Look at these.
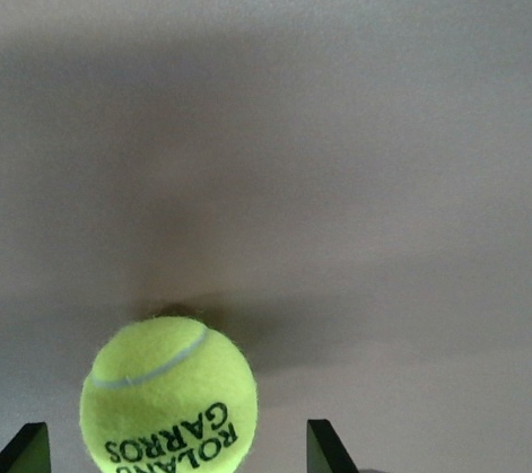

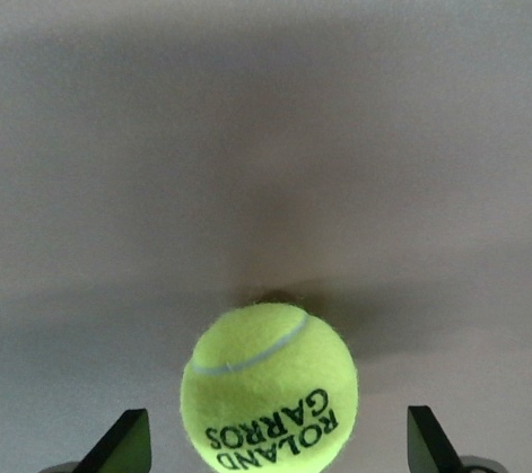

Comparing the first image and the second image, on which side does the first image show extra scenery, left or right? right
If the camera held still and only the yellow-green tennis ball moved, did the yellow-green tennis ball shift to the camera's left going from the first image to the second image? no
